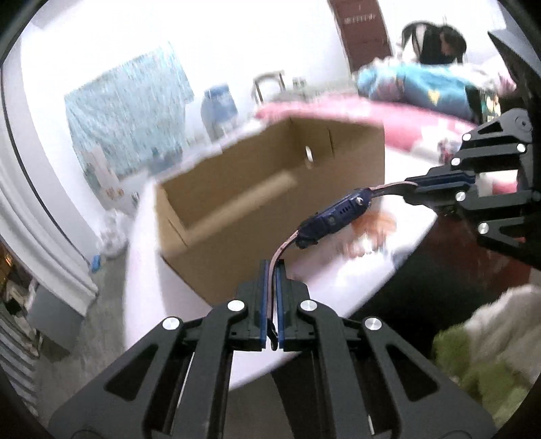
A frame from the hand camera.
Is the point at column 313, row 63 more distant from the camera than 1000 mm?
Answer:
Yes.
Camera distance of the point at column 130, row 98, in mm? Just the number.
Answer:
1404
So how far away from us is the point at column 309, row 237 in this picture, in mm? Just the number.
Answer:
126
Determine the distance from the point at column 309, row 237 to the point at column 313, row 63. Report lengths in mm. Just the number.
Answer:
2912
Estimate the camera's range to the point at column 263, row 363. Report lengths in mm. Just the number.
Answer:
196
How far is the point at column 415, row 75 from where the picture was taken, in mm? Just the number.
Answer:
530
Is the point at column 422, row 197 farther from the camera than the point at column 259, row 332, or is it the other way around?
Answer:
point at column 422, row 197
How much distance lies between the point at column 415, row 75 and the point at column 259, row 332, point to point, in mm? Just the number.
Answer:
950
